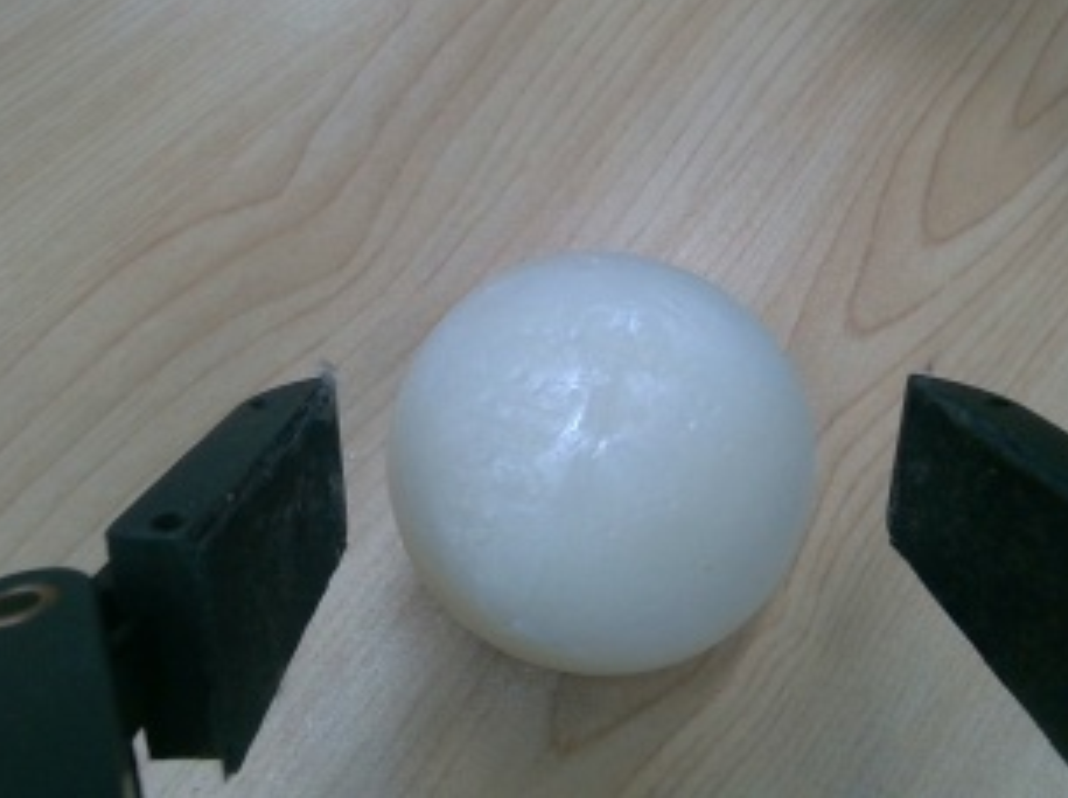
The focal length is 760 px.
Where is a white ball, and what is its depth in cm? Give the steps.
Location: (604, 432)
Edges: (390, 463), (810, 463)
Size in pixels = 810 − 390 = 420 px
Actual size ≈ 6.2 cm
Depth = focal length × actual size / size in pixels = 760 × 6.2 / 420 = 11.2 cm
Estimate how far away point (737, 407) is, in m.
0.110
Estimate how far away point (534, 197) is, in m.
0.167
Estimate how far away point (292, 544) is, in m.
0.082
